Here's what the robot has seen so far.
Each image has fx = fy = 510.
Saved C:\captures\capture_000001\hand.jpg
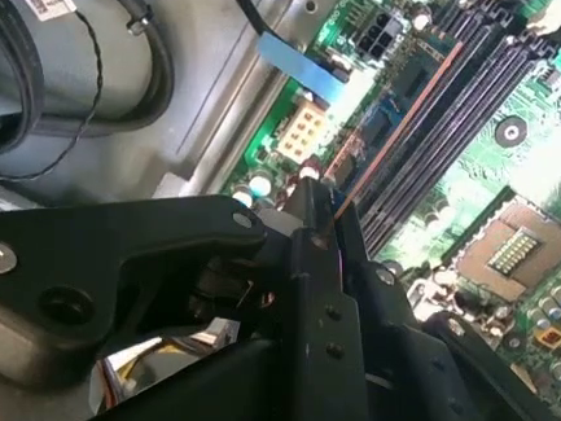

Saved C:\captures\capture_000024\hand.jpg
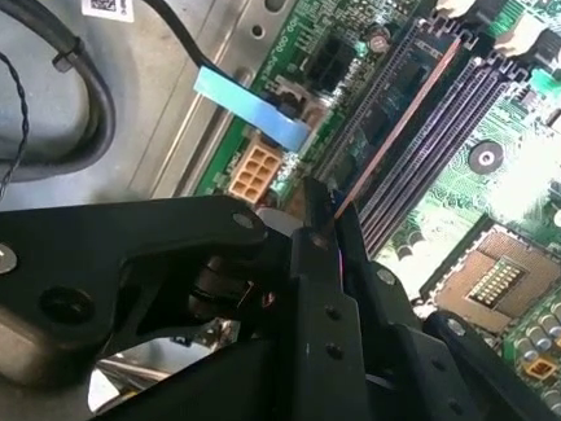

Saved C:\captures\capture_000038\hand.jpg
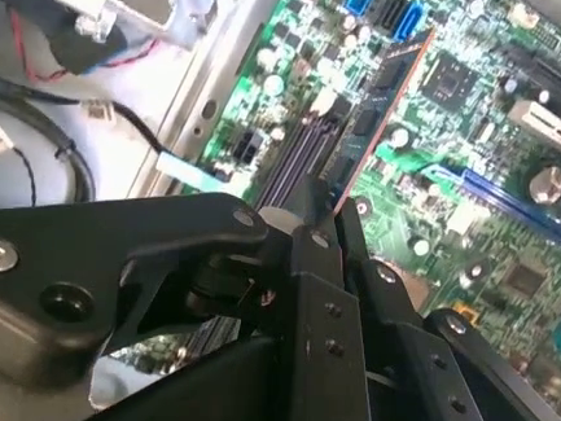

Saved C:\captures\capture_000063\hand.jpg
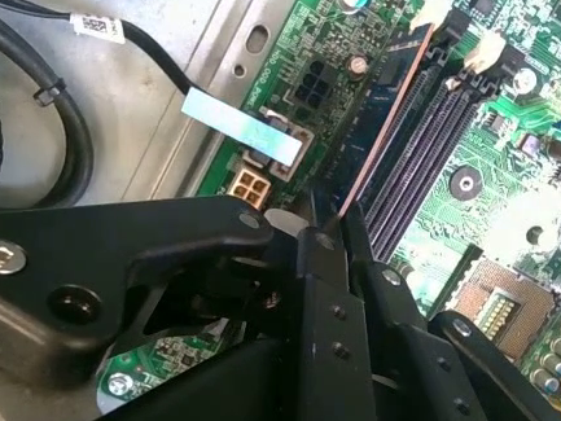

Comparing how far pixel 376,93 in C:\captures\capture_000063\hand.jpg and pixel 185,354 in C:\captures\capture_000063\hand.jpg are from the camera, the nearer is pixel 376,93 in C:\captures\capture_000063\hand.jpg.
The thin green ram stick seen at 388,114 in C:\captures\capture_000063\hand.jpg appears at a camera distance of 14 cm.
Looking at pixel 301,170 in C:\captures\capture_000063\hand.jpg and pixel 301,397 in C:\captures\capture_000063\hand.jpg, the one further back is pixel 301,170 in C:\captures\capture_000063\hand.jpg.
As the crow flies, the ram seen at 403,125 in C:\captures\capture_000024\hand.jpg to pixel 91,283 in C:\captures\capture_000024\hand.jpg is 11 cm.
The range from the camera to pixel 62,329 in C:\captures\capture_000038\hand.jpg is 6 cm.
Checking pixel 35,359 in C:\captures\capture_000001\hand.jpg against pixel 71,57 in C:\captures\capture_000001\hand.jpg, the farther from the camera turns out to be pixel 71,57 in C:\captures\capture_000001\hand.jpg.
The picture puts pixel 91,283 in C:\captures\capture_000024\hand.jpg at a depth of 7 cm.
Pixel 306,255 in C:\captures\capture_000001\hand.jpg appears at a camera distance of 11 cm.
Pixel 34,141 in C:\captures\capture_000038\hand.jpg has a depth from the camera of 24 cm.
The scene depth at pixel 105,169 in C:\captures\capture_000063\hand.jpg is 18 cm.
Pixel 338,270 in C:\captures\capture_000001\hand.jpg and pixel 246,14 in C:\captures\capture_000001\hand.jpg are 10 cm apart.
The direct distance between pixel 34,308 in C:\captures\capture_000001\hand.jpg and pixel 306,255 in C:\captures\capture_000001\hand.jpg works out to 6 cm.
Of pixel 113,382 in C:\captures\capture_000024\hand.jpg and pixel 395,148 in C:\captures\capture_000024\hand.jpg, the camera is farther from pixel 113,382 in C:\captures\capture_000024\hand.jpg.
